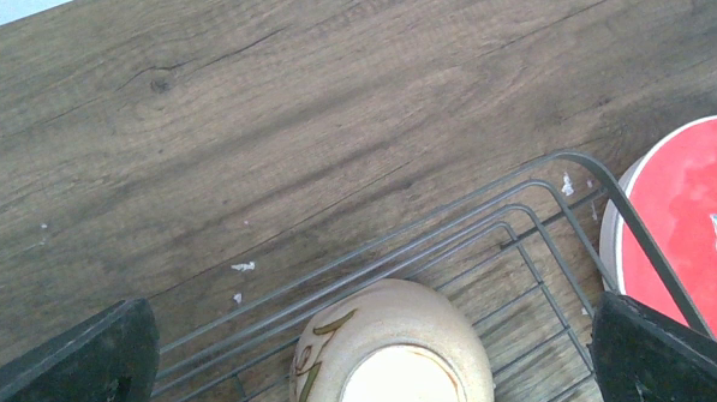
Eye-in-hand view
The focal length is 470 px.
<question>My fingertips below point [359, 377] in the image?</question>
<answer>No.</answer>
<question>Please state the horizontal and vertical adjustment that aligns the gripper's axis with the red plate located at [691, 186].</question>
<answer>0.217 meters right and 0.081 meters down.</answer>
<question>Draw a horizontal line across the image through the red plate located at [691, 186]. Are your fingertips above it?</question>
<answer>No.</answer>
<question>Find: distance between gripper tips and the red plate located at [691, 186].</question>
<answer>About 0.311 meters.</answer>
